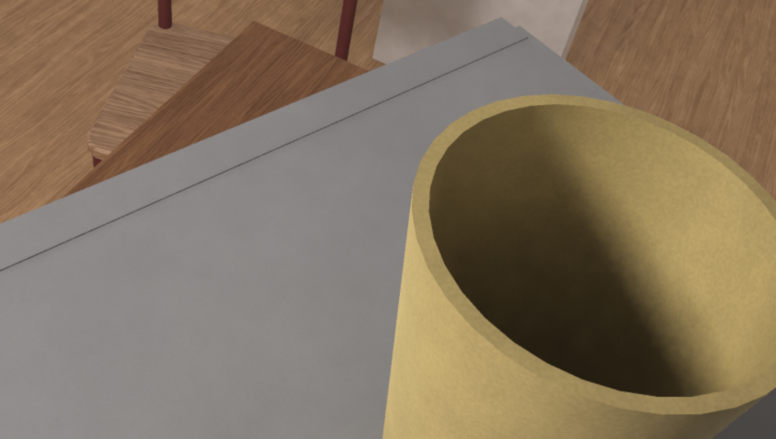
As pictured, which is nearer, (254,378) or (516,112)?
(516,112)

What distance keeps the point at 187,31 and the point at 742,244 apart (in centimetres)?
185.1

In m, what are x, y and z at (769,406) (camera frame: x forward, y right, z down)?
(0.267, 0.113, 0.055)

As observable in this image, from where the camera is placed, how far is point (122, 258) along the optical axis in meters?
0.26

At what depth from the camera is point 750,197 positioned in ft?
0.56

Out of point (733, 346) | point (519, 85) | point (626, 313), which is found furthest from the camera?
point (519, 85)

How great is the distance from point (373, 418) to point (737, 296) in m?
0.10

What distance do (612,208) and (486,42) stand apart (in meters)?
0.18

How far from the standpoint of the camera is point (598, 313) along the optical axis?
0.691 ft

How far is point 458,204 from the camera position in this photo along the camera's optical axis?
18.4 centimetres

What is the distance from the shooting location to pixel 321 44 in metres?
2.71

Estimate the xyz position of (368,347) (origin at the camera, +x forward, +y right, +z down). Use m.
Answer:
(0.257, -0.006, 0.036)

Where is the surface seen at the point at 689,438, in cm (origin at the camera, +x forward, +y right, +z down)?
(14.5, 4.8, 3.5)

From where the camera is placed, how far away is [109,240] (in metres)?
0.27

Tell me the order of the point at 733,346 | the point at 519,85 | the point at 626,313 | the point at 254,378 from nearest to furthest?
the point at 733,346
the point at 626,313
the point at 254,378
the point at 519,85

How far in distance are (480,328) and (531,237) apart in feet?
0.23

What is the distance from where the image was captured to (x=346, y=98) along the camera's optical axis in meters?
0.33

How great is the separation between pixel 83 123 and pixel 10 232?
218.5cm

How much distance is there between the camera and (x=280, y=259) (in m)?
0.27

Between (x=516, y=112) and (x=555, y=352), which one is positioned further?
(x=555, y=352)

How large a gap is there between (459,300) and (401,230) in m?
0.15

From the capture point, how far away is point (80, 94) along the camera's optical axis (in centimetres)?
239.2

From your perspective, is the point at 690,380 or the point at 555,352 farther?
the point at 555,352
